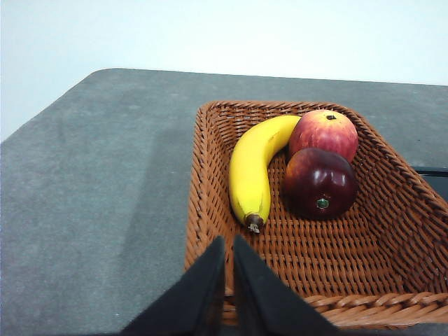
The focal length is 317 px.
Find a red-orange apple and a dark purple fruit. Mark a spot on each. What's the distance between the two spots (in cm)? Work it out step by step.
Red-orange apple: pixel (323, 134), depth ~ 31.8 cm
Dark purple fruit: pixel (320, 183), depth ~ 27.2 cm
Difference in the image plane ~ 5.0 cm
Depth difference = 31.8 - 27.2 = 4.6 cm
Total distance = sqrt(difference in the image plane**2 + depth difference**2) = sqrt(5.0**2 + 4.6**2) = 6.8 cm
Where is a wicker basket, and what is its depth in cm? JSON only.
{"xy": [204, 182], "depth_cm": 25.5}
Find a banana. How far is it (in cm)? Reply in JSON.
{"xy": [255, 171], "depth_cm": 29.6}
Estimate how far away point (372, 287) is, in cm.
24.1
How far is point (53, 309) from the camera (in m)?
0.221
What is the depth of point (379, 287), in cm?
24.1
